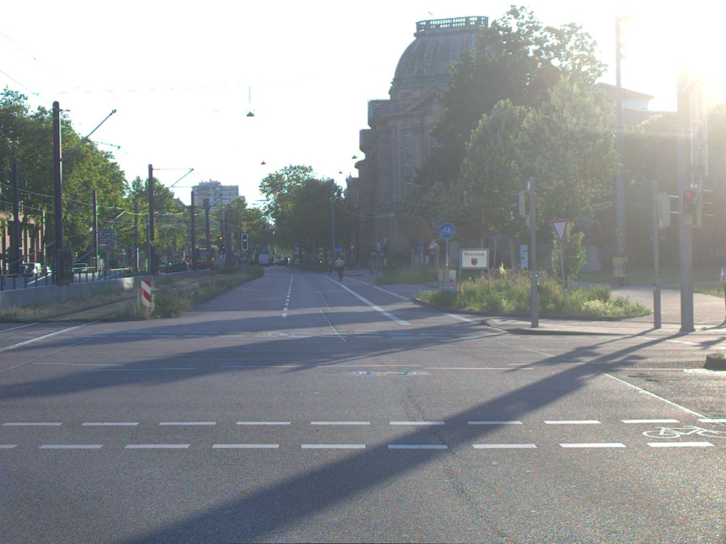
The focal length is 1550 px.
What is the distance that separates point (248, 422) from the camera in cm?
1463

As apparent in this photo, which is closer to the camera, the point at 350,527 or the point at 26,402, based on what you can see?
the point at 350,527

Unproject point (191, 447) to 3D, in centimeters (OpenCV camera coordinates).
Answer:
(-140, 142, 1263)

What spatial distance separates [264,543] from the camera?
8.33 meters

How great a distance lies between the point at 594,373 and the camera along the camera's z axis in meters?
20.6

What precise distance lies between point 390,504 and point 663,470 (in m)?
2.57

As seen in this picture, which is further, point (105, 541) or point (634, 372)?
point (634, 372)

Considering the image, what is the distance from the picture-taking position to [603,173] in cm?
5029

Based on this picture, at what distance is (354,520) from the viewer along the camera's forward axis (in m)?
9.07

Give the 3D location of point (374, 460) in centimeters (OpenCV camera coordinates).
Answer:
(9, 145, 1200)

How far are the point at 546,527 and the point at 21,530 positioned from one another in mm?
3011

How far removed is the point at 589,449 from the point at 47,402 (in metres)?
6.47

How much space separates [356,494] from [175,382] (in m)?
9.40

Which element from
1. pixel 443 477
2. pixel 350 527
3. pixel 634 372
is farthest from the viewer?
pixel 634 372

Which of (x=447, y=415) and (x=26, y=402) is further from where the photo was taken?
(x=26, y=402)

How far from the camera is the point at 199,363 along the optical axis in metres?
22.8

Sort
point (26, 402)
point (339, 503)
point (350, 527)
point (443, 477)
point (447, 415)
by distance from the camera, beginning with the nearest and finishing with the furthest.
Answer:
point (350, 527), point (339, 503), point (443, 477), point (447, 415), point (26, 402)

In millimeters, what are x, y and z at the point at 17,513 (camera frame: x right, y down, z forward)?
(-2081, 1447, 9331)

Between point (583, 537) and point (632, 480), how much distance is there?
7.54ft

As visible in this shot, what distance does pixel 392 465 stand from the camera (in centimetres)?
1164

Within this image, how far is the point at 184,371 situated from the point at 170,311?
20.6 meters

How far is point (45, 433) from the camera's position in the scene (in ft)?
44.8

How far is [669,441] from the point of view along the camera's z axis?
1311 cm
